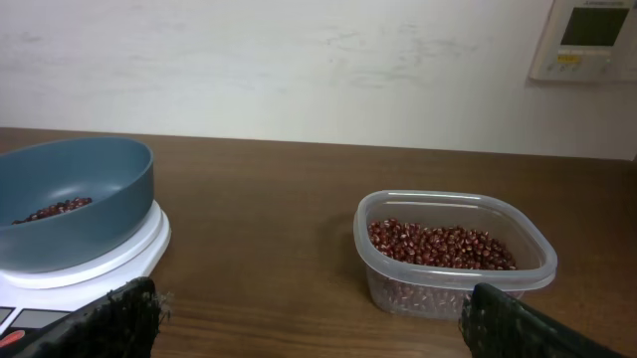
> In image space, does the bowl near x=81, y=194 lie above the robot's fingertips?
Yes
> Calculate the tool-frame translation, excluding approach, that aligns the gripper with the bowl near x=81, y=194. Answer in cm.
27.0 cm to the left, then 9.7 cm down
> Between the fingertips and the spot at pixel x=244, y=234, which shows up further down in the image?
The fingertips
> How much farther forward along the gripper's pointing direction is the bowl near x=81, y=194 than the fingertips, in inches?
About 9.9 in
